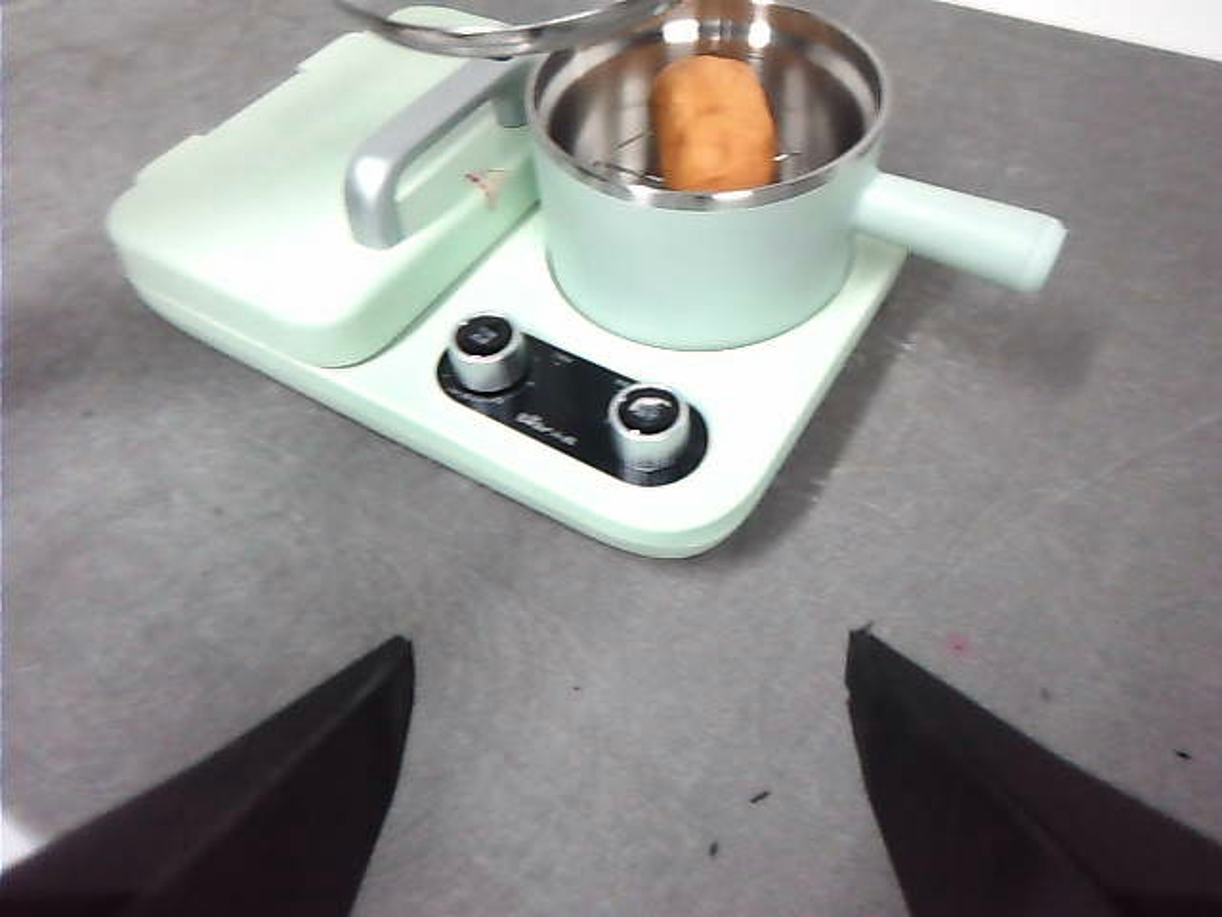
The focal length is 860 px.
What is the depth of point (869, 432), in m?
0.436
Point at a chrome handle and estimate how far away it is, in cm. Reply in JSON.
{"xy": [392, 148], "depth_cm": 38.3}
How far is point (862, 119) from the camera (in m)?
0.380
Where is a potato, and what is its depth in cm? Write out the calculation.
Location: (715, 128)
Edge pixels: (653, 123), (774, 123)
Apparent span = 774 - 653 = 121 px
Physical span ~ 5.4 cm
Depth = focal length * physical span / apparent span = 860 * 5.4 / 121 = 38.4 cm
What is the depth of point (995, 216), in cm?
34.6
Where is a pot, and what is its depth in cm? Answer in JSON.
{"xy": [673, 268], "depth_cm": 36.1}
